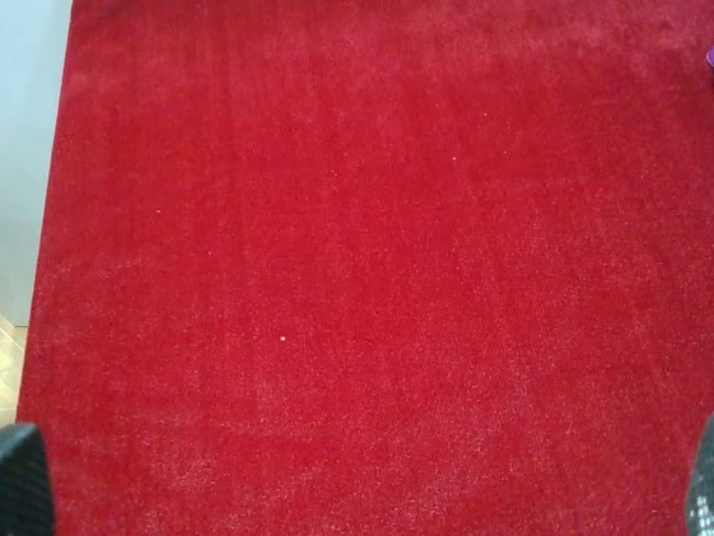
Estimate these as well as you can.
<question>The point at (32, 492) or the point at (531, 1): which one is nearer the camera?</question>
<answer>The point at (32, 492).</answer>
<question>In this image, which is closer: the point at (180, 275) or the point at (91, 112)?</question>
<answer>The point at (180, 275).</answer>
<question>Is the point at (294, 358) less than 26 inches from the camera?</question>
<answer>Yes.</answer>
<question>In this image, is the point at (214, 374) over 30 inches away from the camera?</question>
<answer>No.</answer>
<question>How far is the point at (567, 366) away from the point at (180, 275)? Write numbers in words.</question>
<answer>Eight inches.</answer>
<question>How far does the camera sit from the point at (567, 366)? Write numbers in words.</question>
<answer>Fourteen inches.</answer>
